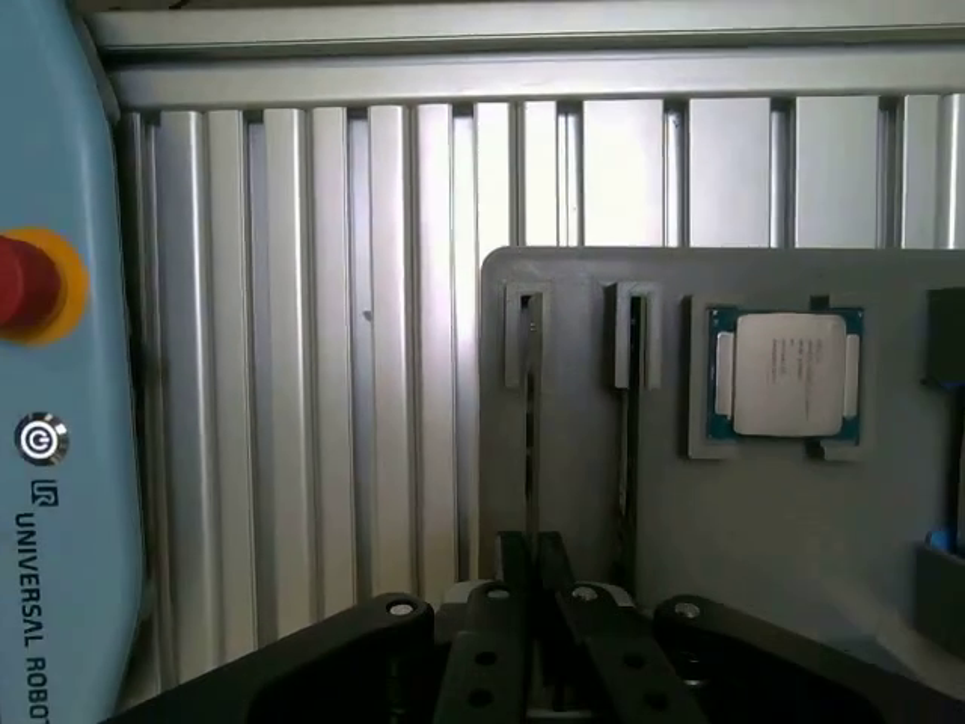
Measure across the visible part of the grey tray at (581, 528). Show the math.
Physical size: about 17.1 cm
Opposite edges: (481, 445), (948, 456)
Apparent size = sqrt((948 - 481)^2 + (456 - 445)^2) = 467 px
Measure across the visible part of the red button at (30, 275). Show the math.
Physical size: about 2.4 cm
Opposite edges: (30, 245), (30, 326)
Apparent size = 326 - 245 = 81 px
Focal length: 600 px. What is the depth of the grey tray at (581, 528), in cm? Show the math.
Distance from the camera = focal length * physical size / apparent size = 600 * 17.1 / 467 = 22.0 cm
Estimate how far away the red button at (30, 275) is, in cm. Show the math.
Distance from the camera = focal length * physical size / apparent size = 600 * 2.4 / 81 = 17.8 cm
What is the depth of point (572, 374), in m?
0.219
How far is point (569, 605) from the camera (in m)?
0.105
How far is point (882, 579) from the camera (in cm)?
21.8
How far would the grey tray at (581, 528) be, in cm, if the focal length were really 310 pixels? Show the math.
Distance from the camera = focal length * physical size / apparent size = 310 * 17.1 / 467 = 11.4 cm
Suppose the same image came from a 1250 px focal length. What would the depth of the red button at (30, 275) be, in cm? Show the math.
Distance from the camera = focal length * physical size / apparent size = 1250 * 2.4 / 81 = 37.0 cm
